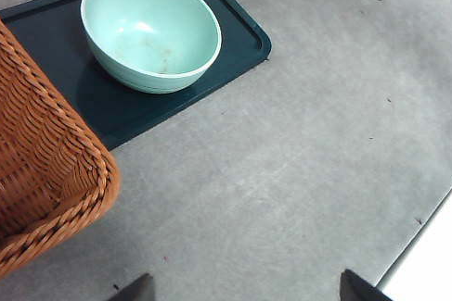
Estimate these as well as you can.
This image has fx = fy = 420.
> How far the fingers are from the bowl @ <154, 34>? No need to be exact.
37 cm
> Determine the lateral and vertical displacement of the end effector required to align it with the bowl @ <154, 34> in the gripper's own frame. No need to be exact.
left 10 cm and up 6 cm
